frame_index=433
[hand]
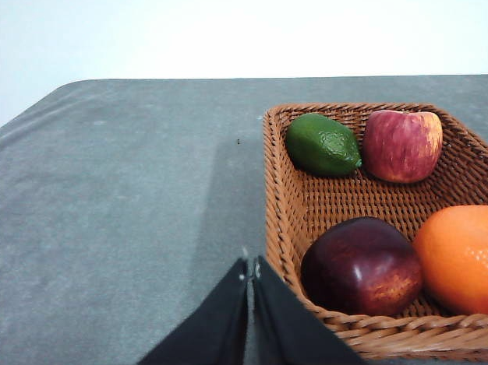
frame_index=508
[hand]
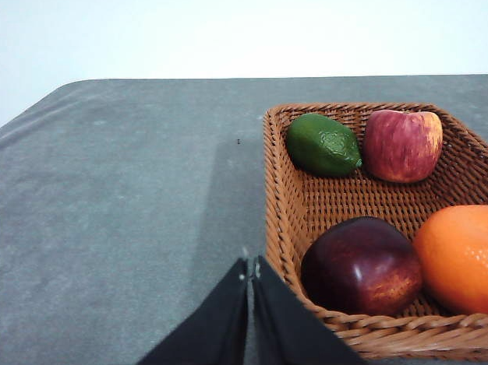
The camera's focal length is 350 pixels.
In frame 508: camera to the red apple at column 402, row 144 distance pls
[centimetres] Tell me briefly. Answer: Close to 31.4 centimetres.
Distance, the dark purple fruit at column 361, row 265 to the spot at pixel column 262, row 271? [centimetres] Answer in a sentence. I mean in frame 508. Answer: My estimate is 10.0 centimetres.
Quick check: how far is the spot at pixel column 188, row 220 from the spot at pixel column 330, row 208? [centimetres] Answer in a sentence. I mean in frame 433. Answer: I'd say 13.3 centimetres.
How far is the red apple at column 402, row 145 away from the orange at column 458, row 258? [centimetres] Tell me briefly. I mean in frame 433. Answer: Looks like 14.1 centimetres.
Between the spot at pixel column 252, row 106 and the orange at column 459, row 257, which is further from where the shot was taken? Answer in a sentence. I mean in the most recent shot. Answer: I think the spot at pixel column 252, row 106.
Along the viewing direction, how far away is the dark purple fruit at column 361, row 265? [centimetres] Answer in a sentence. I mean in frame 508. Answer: The depth is 19.2 centimetres.
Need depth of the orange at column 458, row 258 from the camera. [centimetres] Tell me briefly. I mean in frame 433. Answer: 19.8 centimetres.
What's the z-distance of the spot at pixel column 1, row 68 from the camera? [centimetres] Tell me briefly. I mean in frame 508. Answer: About 71.4 centimetres.
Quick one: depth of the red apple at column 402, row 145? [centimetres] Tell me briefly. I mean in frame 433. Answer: Approximately 31.5 centimetres.
